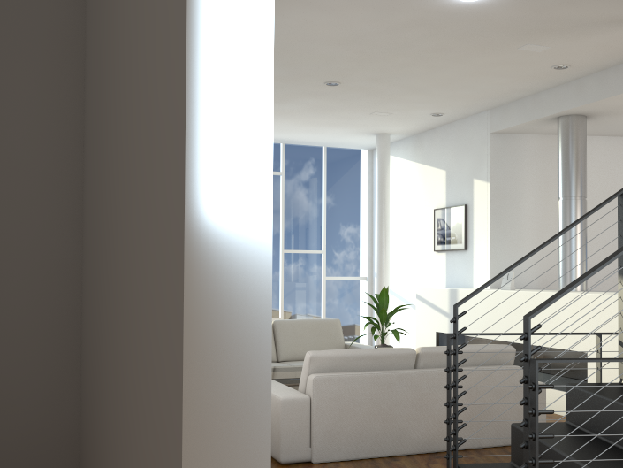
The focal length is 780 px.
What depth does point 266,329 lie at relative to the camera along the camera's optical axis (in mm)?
1185

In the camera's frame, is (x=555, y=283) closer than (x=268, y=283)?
No

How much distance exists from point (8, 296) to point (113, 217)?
1174mm

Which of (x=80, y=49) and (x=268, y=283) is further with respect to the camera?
(x=80, y=49)

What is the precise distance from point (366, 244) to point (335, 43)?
14.2 feet

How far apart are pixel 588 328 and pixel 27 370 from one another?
11.7 feet

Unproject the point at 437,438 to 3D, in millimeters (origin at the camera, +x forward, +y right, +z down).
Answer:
(4194, 685, 1106)

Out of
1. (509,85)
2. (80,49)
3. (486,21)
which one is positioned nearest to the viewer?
(80,49)

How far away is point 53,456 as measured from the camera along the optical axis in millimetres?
2956

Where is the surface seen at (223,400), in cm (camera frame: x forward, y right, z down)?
(116, -13, 25)

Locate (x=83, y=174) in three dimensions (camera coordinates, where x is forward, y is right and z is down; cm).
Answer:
(300, -86, -22)

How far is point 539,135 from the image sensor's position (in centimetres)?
682

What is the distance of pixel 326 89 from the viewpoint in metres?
6.15

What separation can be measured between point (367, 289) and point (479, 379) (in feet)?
15.4

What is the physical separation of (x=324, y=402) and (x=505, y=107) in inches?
141

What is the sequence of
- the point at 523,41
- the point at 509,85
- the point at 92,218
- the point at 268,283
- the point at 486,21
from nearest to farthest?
the point at 268,283, the point at 92,218, the point at 486,21, the point at 523,41, the point at 509,85

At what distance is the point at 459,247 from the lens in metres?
7.16

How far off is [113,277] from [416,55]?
3.61 m

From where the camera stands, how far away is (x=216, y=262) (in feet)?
3.82

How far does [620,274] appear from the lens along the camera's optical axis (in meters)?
3.34

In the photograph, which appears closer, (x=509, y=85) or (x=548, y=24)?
(x=548, y=24)

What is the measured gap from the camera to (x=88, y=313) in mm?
2671

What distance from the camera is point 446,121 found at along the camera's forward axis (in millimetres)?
7351
